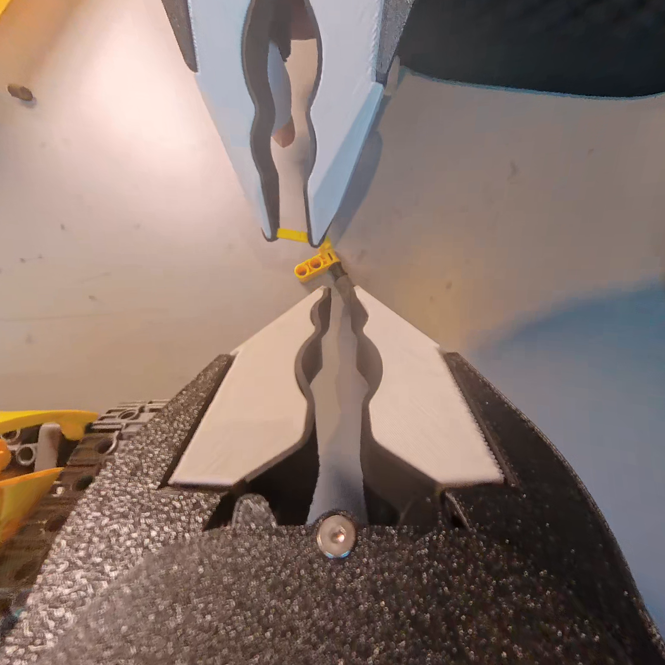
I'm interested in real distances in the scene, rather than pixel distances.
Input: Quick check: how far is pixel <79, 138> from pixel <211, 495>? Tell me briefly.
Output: Roughly 235 millimeters.
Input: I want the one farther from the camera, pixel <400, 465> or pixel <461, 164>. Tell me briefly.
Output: Pixel <461, 164> is more distant.
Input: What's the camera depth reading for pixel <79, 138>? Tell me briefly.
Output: The depth is 200 millimeters.
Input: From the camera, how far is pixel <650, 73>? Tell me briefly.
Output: 162 millimeters.
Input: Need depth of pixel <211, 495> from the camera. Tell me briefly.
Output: 63 millimeters, roughly.
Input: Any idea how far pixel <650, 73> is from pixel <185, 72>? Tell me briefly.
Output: Somewhere around 257 millimeters.
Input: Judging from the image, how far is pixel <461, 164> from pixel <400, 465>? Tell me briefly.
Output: About 171 millimeters.
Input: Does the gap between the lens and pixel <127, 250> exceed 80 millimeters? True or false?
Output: True
